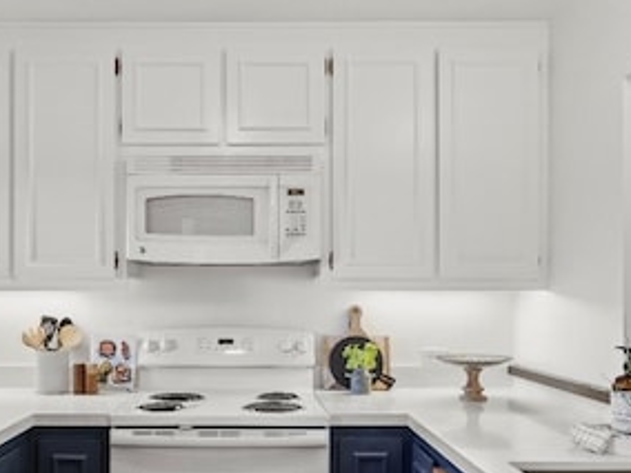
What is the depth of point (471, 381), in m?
2.850
